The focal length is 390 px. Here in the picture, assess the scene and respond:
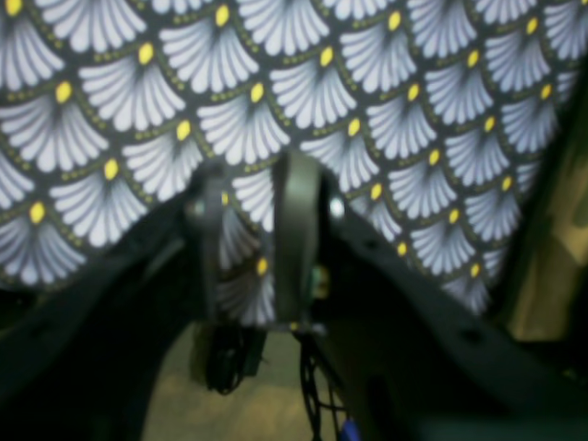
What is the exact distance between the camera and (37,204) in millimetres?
121

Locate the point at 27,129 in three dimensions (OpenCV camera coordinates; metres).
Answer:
(-0.086, -0.029, 0.117)

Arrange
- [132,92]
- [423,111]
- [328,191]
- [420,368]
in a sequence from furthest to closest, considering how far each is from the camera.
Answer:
1. [423,111]
2. [132,92]
3. [328,191]
4. [420,368]

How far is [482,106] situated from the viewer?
16.8 cm

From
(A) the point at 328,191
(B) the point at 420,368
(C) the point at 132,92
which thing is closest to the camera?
(B) the point at 420,368

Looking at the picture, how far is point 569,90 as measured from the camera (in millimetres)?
179

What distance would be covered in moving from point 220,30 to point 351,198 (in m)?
0.079

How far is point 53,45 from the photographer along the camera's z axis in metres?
0.115

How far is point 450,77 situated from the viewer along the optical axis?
0.161m

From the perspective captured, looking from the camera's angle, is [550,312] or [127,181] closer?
[127,181]

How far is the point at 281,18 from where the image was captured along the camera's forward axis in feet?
0.444

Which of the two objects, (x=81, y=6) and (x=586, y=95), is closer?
(x=81, y=6)

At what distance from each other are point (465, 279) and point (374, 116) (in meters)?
0.087

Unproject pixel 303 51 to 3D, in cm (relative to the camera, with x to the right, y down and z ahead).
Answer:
(0.3, -6.1, 14.0)

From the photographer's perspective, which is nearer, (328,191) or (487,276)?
(328,191)

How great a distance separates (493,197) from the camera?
0.180 m

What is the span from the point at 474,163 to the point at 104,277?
0.154 m

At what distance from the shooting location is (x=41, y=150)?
0.119 metres

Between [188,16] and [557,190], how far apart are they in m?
0.161

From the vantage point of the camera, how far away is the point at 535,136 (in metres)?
0.180

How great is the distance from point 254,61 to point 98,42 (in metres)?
0.052

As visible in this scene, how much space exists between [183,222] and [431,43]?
0.122 meters

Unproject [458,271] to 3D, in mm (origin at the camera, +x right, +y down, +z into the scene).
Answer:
(72, 23, 184)
